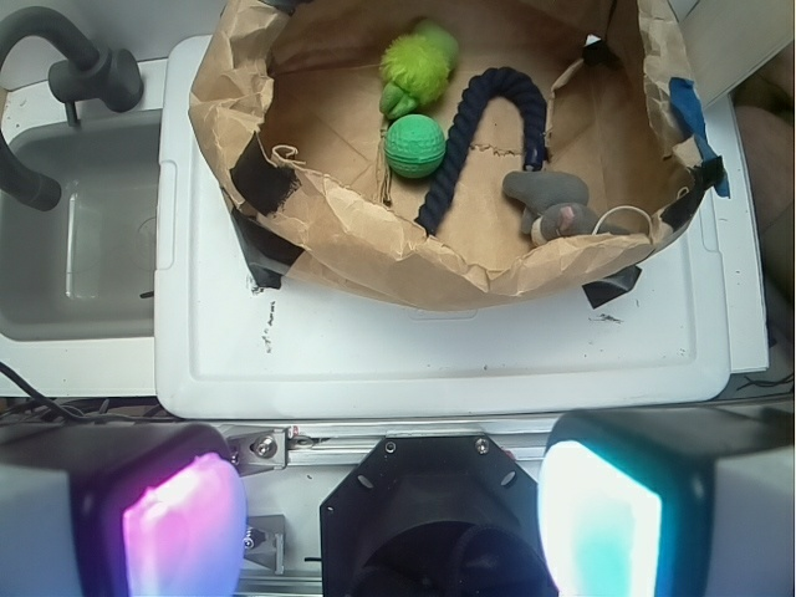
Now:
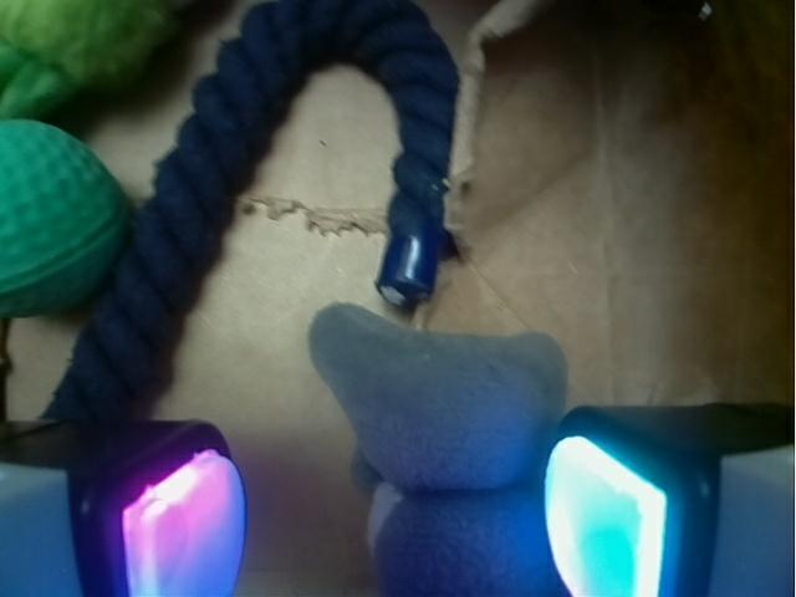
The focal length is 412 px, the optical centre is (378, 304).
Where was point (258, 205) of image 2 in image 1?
[475, 146]
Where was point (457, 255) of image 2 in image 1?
[547, 159]
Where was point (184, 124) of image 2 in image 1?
[455, 117]
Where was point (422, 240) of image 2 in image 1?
[537, 150]
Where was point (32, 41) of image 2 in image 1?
[414, 89]
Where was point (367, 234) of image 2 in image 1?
[514, 155]
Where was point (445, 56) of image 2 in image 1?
[540, 93]
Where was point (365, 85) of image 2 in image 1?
[508, 103]
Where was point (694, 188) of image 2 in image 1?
[630, 131]
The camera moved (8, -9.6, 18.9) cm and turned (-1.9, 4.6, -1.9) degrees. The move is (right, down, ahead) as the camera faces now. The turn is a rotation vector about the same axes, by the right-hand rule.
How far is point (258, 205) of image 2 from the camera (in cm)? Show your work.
Same point in image 1: (475, 146)
Lens distortion: small
Without the rotation = (475, 146) rotated by (1.9, -4.6, 1.9) degrees = (447, 136)
Shift in x = 447 - 258 = 189 px
Pixels from centre = 447 - 378 = 69 px
Depth = (focal length · move right - pixels from centre · move ahead) / shift = (412 · 8 - 69 · 18.9) / 189 = (3296 - 1304.1) / 189 = 1991.9 / 189 = 10.5 cm
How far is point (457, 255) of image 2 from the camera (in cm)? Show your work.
Same point in image 1: (547, 159)
Lens distortion: small
Without the rotation = (547, 159) rotated by (1.9, -4.6, 1.9) degrees = (516, 153)
Shift in y = 153 - 255 = -102 px
Pixels from centre = 153 - 304 = -151 px
Depth = (focal length · move down - pixels from centre · move ahead) / shift = (412 · (-9.6) - (-151) · 18.9) / (-102) = (-3955.2 - (-2853.9)) / (-102) = -1101.3 / (-102) = 10.8 cm
